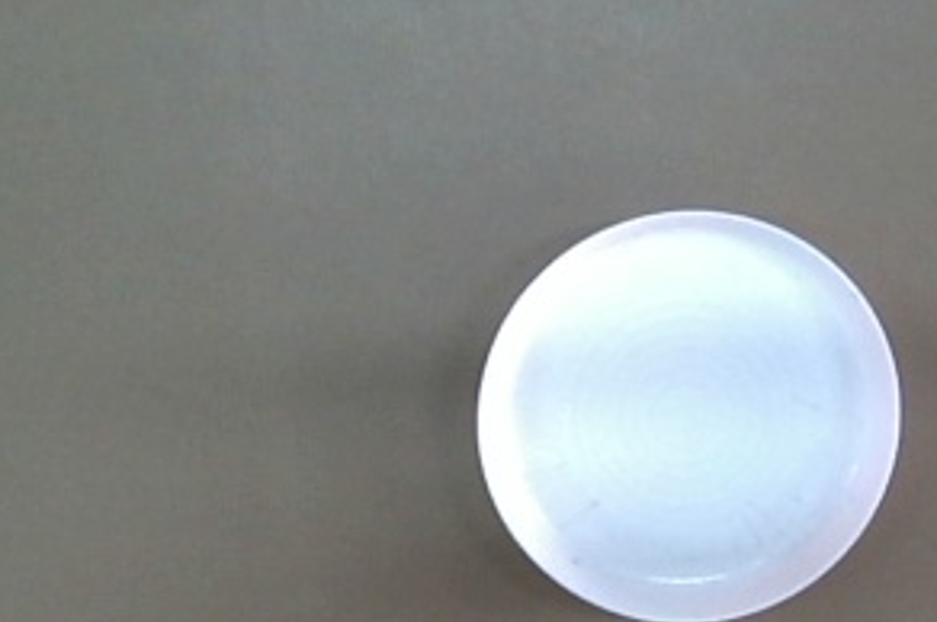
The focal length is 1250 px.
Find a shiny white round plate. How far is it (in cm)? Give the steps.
Position in the image: (691, 418)
Opposite edges: (539, 567), (838, 268)
Size in pixels = √((838 − 539)² + (567 − 268)²) = 423 px
Physical size ≈ 18.6 cm
Depth = focal length × physical size / size in pixels = 1250 × 18.6 / 423 = 55.0 cm
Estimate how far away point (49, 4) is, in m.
0.51
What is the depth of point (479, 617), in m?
0.58
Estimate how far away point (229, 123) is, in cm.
52.7
